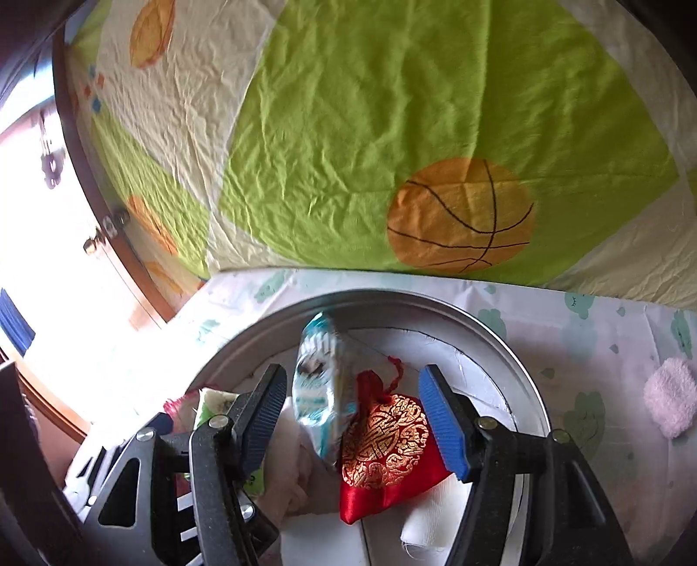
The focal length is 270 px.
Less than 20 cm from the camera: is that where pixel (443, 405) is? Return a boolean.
true

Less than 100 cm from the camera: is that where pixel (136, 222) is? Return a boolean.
true

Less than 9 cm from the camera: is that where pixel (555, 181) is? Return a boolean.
false

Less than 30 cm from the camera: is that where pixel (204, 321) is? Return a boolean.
false

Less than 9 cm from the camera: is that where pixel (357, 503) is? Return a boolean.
false

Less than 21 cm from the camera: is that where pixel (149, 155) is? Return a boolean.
false

